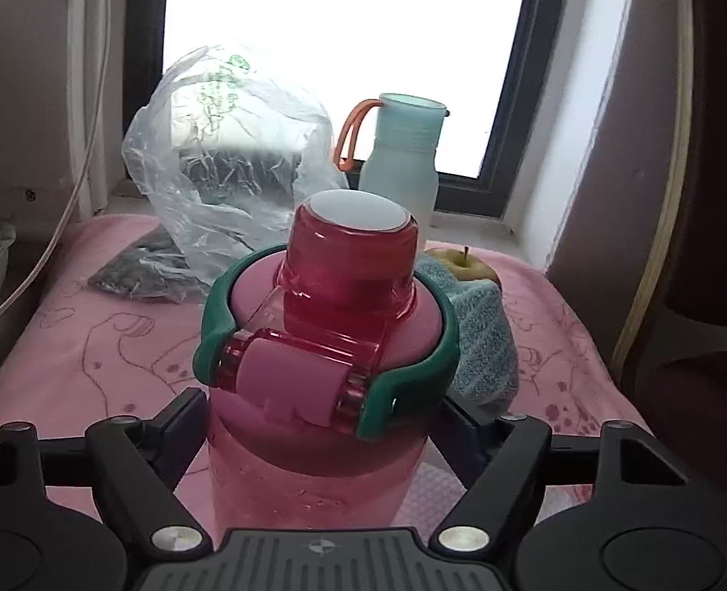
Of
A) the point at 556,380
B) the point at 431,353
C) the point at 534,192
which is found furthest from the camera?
the point at 534,192

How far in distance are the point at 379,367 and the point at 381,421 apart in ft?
0.037

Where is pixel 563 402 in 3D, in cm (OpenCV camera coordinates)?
(15.5, 8.3, 34.9)

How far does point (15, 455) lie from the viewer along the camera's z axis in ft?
0.235

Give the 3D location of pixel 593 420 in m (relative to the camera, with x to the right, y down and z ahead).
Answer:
(0.177, 0.096, 0.337)

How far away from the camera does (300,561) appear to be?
2.21 inches

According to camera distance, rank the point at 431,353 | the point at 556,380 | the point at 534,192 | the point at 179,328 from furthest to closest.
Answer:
the point at 534,192, the point at 556,380, the point at 179,328, the point at 431,353

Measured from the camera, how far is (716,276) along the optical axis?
1.368 ft

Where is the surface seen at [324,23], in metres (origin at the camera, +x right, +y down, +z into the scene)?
(-0.040, -0.310, 0.497)

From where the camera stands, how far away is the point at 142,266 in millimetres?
359

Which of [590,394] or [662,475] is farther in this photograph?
[590,394]

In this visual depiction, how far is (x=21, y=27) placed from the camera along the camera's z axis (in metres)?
0.314

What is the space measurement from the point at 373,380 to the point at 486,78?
0.554 meters

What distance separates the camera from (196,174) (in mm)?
312

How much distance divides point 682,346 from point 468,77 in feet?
1.322

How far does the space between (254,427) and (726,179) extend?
496 millimetres

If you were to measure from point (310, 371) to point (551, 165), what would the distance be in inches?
20.30

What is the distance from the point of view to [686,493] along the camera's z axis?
0.211 feet

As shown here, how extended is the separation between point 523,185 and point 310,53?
30.3cm

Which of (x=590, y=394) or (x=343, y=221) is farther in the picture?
(x=590, y=394)

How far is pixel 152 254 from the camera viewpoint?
373mm

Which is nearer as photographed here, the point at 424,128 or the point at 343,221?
the point at 343,221

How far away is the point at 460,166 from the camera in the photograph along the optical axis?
0.616m
